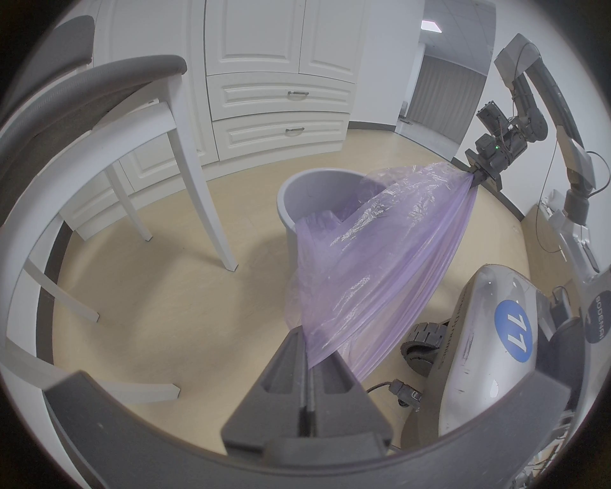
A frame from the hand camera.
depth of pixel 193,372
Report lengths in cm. 25.0 cm.
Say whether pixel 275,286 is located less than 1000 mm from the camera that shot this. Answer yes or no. Yes.
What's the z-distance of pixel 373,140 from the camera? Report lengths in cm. 135.8 cm.
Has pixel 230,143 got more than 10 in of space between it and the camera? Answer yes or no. Yes.
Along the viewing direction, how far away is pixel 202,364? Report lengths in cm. 26.5 cm.
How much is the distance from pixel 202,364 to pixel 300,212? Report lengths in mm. 384 mm.
